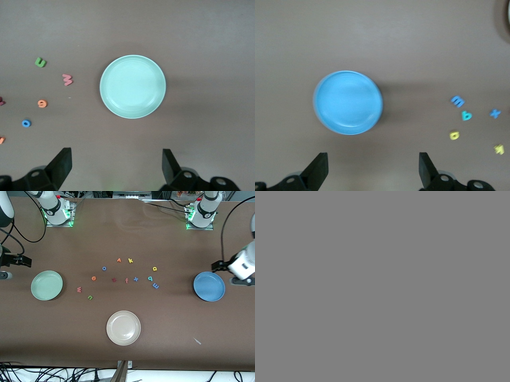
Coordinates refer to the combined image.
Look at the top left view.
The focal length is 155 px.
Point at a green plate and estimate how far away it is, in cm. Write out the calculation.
Position in the image: (132, 86)
Opposite edges: (99, 86), (165, 86)
Span in the image = 165 - 99 = 66 px
Physical span ≈ 20.0 cm
Distance from the camera = focal length × physical span / span in the image = 155 × 20.0 / 66 = 47.0 cm
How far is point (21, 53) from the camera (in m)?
0.45
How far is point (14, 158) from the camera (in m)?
0.55
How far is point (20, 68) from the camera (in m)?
0.46
